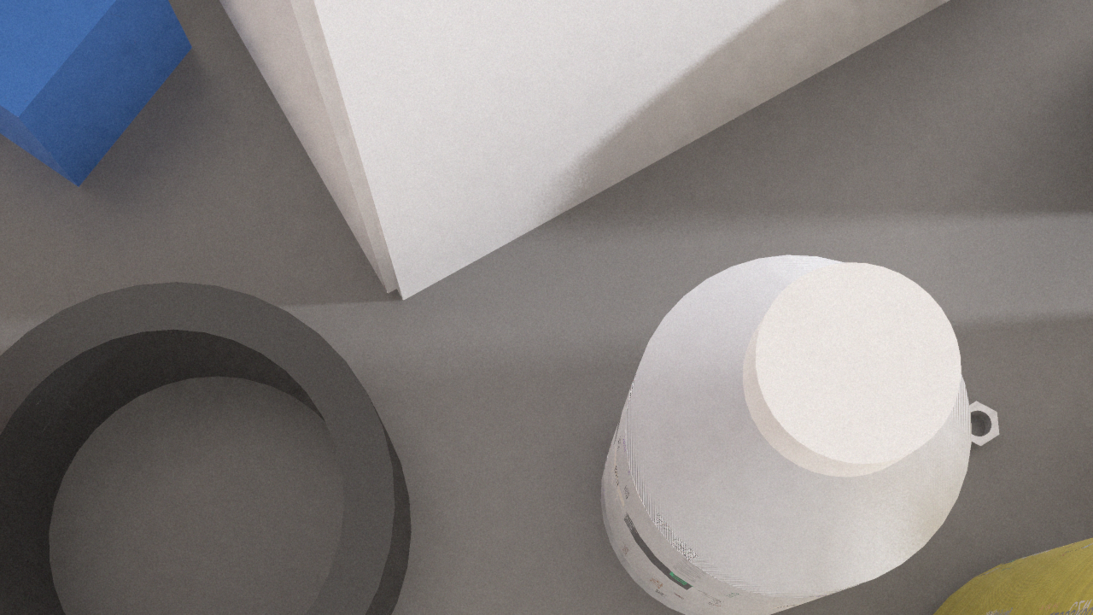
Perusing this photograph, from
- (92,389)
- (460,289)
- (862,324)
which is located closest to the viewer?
(862,324)

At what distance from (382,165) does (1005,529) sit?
181 millimetres

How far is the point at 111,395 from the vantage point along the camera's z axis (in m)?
0.352

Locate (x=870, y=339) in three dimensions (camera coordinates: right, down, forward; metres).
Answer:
(0.047, 0.005, 0.217)

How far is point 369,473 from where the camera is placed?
31.2cm

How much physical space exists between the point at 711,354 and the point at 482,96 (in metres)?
0.071

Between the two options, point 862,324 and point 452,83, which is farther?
point 452,83

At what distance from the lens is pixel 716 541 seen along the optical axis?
25.0cm

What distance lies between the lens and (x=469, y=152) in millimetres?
302

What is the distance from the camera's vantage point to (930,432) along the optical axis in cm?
21.3

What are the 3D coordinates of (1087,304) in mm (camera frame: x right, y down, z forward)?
(136, -1, 374)

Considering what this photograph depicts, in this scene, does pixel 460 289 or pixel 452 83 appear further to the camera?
pixel 460 289

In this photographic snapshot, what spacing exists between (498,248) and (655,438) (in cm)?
13.2

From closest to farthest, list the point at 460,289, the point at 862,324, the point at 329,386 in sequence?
the point at 862,324, the point at 329,386, the point at 460,289

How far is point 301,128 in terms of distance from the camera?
34.8 cm

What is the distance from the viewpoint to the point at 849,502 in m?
0.235

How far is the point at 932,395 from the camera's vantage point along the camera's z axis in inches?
8.46

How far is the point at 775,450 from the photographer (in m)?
0.230

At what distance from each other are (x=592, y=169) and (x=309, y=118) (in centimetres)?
8.0

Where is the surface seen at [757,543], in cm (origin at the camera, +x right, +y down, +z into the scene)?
(3.5, 3.9, 24.5)

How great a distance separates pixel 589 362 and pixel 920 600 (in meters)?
0.098

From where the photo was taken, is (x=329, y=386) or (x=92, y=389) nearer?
(x=329, y=386)

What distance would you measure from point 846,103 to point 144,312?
0.610 feet
